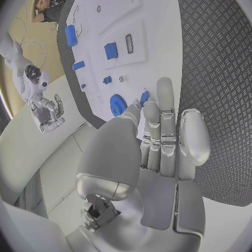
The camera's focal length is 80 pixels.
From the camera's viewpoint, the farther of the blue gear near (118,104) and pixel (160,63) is the blue gear near (118,104).
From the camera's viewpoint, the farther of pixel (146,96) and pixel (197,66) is pixel (146,96).
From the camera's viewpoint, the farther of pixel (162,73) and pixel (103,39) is pixel (103,39).
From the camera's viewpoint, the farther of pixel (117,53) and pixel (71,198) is pixel (71,198).
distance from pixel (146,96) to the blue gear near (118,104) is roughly 8.6 centimetres
